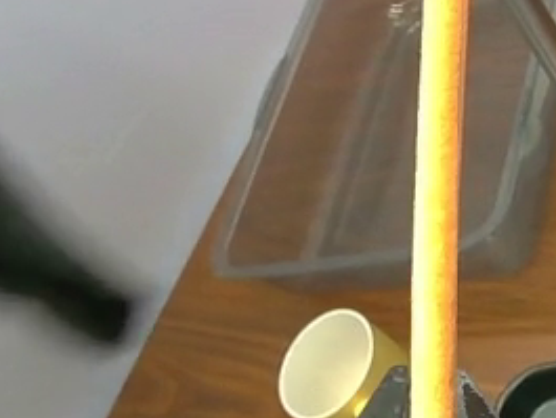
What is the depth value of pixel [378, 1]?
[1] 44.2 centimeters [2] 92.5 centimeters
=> 2
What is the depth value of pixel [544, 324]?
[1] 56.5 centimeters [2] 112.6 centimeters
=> 1
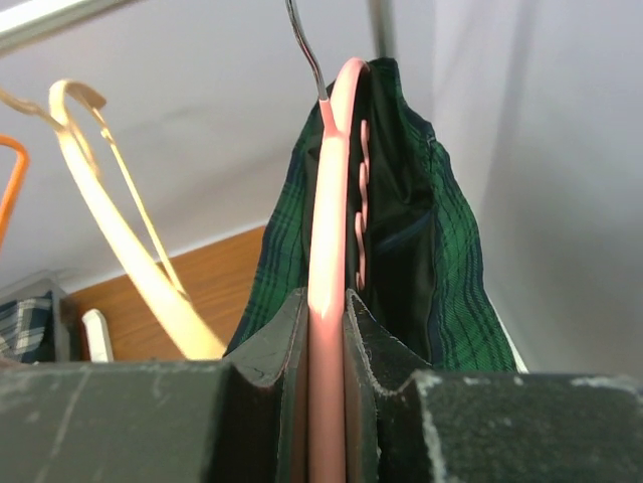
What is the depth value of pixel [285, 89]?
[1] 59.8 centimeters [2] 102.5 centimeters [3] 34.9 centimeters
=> 1
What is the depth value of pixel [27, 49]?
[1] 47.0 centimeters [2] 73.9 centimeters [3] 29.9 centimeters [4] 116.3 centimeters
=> 1
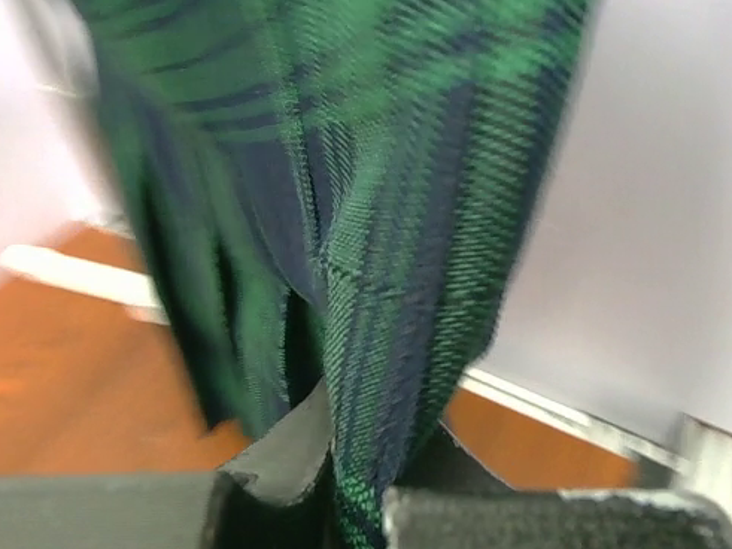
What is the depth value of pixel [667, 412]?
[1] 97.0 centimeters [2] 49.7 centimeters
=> 2
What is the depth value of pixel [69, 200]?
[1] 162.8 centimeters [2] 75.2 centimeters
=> 2
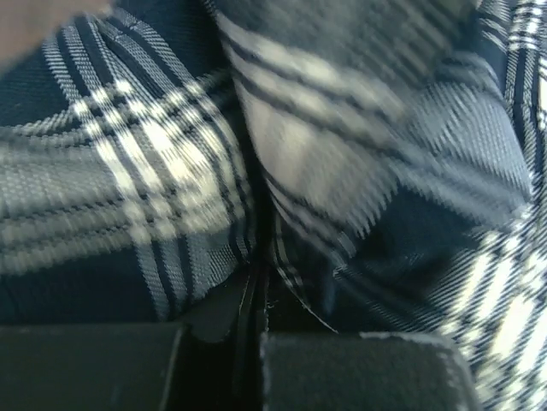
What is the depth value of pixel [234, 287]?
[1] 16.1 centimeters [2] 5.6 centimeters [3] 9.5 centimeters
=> 3
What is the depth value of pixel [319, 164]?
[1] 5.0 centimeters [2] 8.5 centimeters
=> 2
